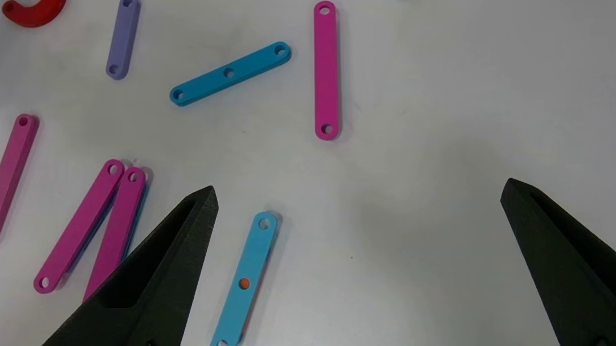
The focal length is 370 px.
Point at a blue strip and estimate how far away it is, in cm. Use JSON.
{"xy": [272, 56], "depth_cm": 33.1}
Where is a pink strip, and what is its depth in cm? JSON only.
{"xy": [13, 161], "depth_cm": 34.4}
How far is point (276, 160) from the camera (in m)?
0.32
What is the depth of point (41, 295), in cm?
32.4
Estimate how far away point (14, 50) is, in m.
0.38
